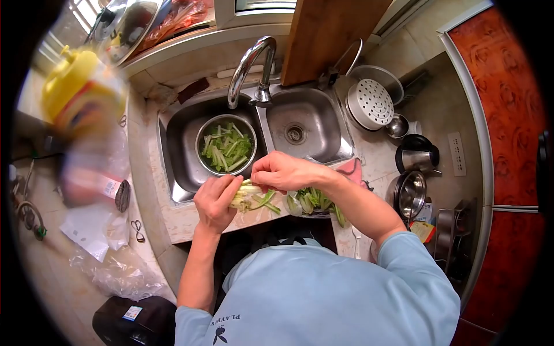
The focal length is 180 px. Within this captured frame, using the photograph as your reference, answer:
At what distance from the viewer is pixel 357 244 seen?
0.648 metres

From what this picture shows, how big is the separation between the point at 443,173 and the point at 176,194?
1.070m

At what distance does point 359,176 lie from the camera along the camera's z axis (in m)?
0.638

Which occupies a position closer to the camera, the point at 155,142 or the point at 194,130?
the point at 155,142

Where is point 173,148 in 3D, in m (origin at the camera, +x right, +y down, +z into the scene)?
(-0.484, -0.112, 0.695)

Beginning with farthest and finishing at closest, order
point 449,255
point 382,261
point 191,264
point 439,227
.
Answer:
1. point 439,227
2. point 449,255
3. point 191,264
4. point 382,261

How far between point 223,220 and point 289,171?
15.0 cm

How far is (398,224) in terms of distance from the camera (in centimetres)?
31.5

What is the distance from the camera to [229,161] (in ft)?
2.300

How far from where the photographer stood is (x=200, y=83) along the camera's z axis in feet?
1.848

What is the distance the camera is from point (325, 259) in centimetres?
31.2

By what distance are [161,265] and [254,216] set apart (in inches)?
14.49

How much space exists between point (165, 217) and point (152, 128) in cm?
34.8

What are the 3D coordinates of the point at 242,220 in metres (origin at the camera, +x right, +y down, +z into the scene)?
(-0.128, 0.163, 0.579)

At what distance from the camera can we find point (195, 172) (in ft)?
2.427

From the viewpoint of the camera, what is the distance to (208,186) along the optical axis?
0.298 meters

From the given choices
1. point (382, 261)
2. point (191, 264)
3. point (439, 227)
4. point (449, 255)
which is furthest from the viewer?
point (439, 227)

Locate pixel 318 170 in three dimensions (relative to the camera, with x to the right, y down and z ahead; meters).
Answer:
(0.063, -0.004, 0.295)

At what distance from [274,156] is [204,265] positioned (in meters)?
0.267

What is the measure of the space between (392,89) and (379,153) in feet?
0.914

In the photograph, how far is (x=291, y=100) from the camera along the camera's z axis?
0.773 meters

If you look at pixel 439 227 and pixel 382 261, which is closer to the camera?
pixel 382 261

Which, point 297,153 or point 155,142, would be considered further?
point 297,153
